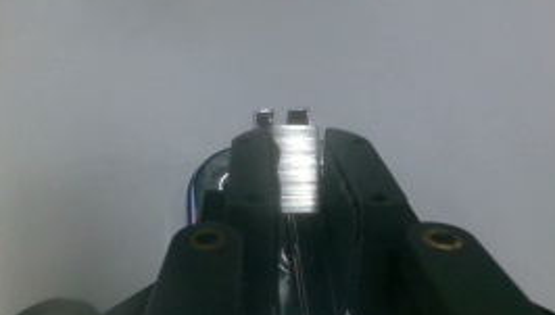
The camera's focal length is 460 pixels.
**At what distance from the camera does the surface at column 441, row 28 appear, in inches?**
7.7 in

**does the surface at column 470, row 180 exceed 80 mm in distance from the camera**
yes

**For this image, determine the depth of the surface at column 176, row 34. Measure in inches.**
7.4 in

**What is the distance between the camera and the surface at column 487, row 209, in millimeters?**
154 mm

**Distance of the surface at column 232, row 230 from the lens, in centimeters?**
7.1 cm

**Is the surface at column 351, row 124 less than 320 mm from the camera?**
yes

